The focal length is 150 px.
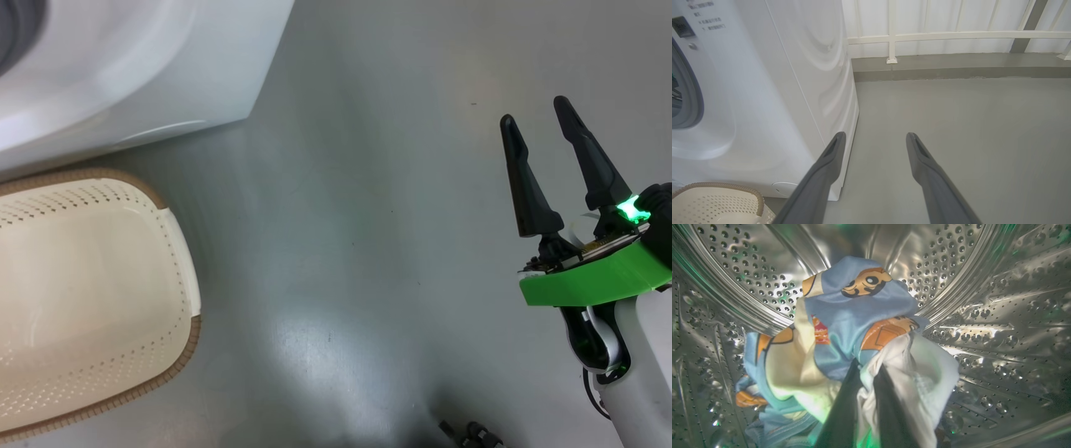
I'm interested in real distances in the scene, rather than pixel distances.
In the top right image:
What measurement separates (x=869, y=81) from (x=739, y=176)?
86.0cm

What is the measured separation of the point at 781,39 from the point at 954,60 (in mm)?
1084

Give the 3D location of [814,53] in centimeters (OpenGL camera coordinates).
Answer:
(-11.4, 14.3, -30.1)

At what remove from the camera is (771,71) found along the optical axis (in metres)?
0.189

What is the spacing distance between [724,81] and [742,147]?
148mm

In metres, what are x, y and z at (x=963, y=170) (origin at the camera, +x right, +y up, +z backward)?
(0.291, -0.147, -0.484)

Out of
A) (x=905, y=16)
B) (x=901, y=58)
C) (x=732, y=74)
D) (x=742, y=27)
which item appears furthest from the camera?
(x=901, y=58)

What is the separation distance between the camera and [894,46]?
1.022 metres

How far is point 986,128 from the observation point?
2.015 ft

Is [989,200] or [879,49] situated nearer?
[989,200]

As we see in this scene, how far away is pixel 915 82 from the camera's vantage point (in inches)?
38.46

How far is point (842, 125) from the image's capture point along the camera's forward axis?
485 mm

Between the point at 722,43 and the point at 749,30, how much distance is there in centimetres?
3.5

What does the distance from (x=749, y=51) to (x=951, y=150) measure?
23.55 inches

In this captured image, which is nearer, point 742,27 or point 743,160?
point 742,27

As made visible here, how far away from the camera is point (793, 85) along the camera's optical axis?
0.233 m

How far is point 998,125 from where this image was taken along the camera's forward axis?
2.025 ft

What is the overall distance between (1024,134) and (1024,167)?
174mm

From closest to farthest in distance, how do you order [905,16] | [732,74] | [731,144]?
1. [732,74]
2. [731,144]
3. [905,16]

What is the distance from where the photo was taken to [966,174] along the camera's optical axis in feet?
1.557

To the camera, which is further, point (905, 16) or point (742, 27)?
point (905, 16)

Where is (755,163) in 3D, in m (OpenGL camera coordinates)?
(-0.249, -0.083, -0.321)

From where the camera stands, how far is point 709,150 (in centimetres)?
32.8
